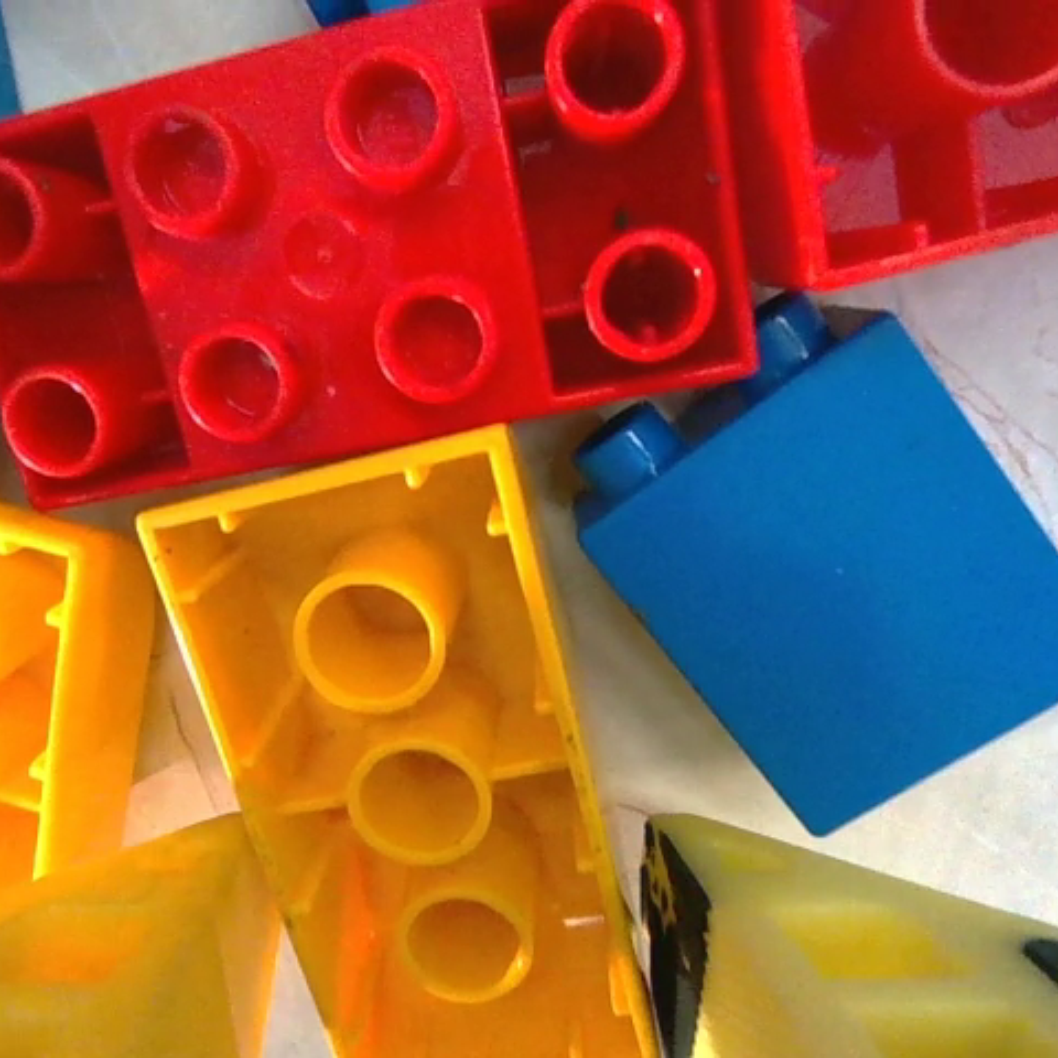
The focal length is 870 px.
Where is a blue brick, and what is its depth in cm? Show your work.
Location: (854, 596)
Edges: (678, 669), (988, 454)
Apparent span = sqrt((988 - 678)^2 + (669 - 454)^2) = 377 px
Physical span ≈ 3.1 cm
Depth = focal length * physical span / apparent span = 870 * 3.1 / 377 = 7.2 cm
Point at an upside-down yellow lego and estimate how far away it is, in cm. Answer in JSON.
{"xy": [404, 750], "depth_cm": 7.9}
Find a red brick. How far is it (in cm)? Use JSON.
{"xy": [347, 265], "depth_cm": 6.7}
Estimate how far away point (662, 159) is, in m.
0.065
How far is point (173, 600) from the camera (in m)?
0.075
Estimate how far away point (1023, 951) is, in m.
0.062
